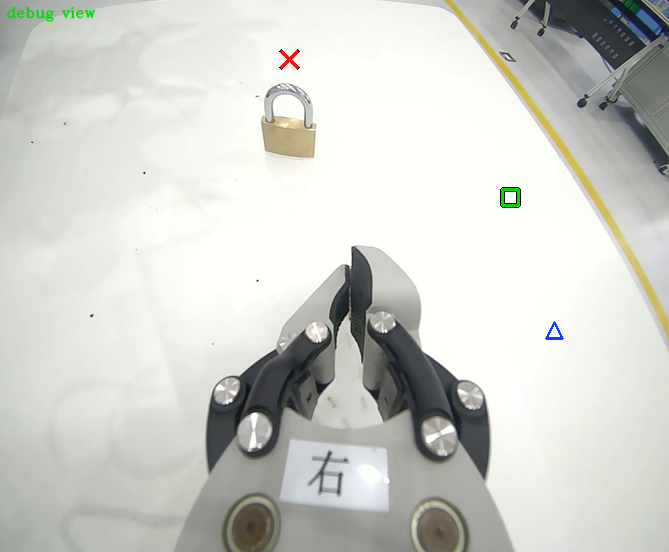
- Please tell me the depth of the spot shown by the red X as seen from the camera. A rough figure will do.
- 269 millimetres
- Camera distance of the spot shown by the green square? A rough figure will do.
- 247 millimetres
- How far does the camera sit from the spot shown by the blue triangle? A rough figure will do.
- 202 millimetres
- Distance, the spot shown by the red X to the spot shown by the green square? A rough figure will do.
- 281 millimetres
